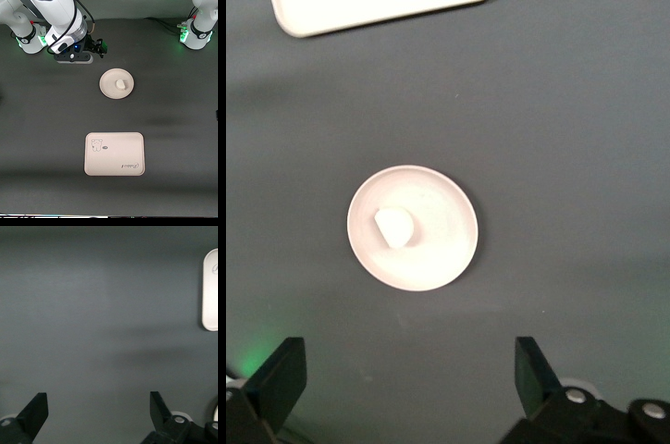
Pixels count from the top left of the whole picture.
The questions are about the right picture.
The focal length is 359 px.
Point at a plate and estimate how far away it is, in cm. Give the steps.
Pixel: (444, 242)
Opposite edges: (347, 228), (478, 228)
Apparent size = 478 − 347 = 131 px
True size ≈ 20.0 cm
Depth = focal length × true size / apparent size = 359 × 20.0 / 131 = 54.8 cm
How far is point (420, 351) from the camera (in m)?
0.631
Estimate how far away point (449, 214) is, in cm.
52.5
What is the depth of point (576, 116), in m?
0.473
